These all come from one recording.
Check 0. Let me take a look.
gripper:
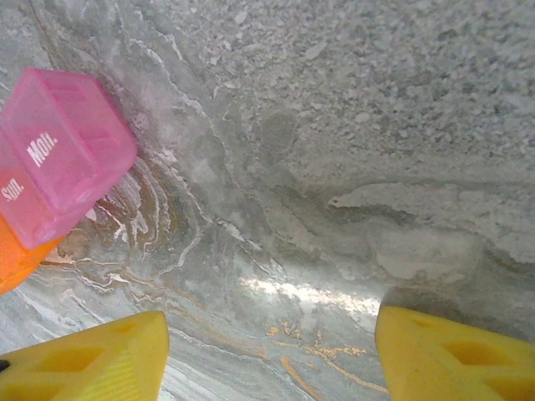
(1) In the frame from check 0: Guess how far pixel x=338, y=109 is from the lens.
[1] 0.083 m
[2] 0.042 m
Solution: [1]
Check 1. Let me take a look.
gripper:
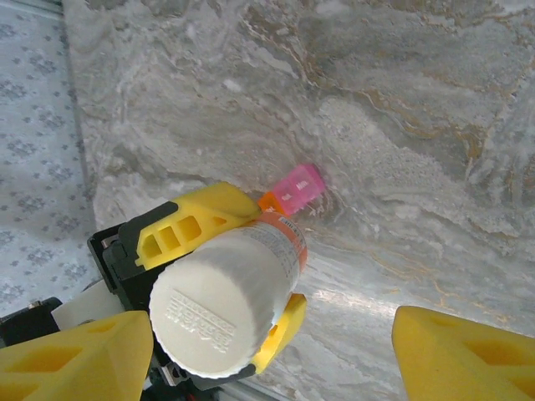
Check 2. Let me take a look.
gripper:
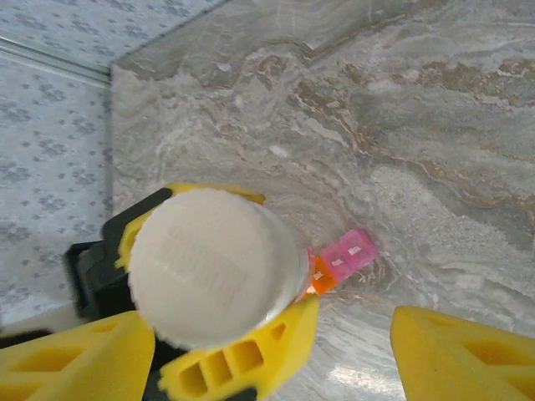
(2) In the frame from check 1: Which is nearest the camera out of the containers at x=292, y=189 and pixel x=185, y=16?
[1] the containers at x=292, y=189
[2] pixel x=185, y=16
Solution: [1]
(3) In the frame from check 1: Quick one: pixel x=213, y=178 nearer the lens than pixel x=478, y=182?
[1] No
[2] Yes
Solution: [1]
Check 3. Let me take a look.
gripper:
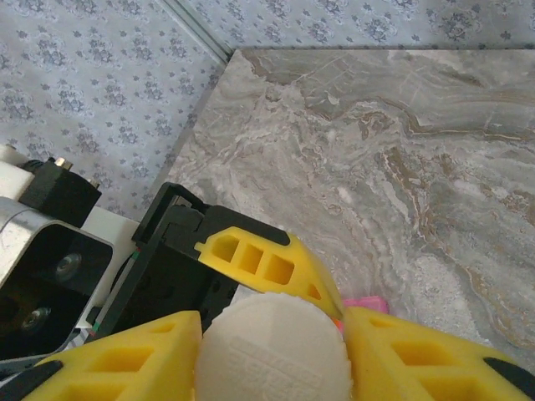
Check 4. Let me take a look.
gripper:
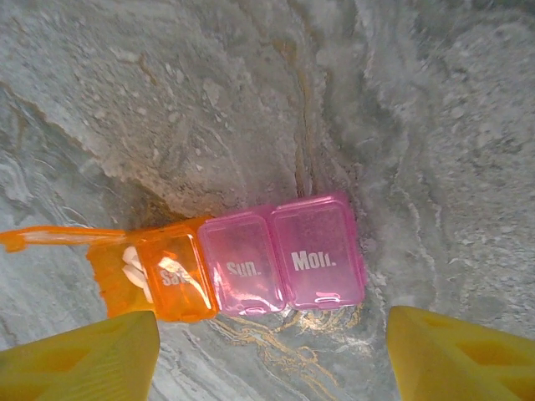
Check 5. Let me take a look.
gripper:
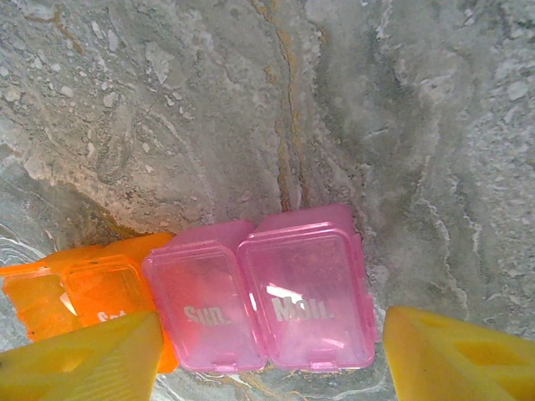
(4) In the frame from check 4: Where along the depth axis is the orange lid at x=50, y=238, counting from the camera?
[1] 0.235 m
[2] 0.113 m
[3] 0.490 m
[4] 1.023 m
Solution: [2]
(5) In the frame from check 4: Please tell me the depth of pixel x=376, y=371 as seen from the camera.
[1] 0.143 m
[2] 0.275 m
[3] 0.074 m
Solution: [1]
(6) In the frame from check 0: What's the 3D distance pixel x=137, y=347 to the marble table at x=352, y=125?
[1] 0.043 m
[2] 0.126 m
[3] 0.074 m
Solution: [3]
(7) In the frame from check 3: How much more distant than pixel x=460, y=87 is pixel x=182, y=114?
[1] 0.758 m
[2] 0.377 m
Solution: [2]
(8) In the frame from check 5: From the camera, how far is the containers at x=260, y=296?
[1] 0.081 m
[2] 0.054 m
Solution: [1]
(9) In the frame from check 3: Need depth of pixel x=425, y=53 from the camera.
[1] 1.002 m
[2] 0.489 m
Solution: [2]
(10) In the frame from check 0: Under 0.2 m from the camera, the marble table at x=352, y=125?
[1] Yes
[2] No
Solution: [1]
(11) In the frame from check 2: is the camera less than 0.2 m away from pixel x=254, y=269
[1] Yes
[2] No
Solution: [1]
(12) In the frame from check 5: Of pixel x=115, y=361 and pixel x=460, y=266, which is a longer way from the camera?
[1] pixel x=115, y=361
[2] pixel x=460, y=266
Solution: [2]
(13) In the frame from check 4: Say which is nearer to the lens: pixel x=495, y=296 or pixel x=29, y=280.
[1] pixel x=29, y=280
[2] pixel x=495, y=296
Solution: [2]
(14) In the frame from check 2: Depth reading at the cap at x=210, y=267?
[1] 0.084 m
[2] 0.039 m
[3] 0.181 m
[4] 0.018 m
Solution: [1]
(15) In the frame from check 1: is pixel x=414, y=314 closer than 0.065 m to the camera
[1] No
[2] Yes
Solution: [1]
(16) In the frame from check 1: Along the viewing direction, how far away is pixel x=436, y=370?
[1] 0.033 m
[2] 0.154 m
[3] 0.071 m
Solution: [3]
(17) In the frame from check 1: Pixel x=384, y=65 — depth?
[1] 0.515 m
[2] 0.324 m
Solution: [2]
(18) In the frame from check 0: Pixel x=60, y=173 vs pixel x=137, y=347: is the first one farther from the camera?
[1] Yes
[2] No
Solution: [1]
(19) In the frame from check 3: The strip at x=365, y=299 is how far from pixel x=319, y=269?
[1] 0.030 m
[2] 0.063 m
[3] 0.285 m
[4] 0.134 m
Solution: [3]
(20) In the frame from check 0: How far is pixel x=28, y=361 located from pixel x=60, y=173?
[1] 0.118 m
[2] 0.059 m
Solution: [2]
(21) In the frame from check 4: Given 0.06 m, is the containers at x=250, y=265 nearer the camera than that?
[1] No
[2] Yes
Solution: [1]
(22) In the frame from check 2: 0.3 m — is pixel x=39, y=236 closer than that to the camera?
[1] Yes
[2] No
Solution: [2]
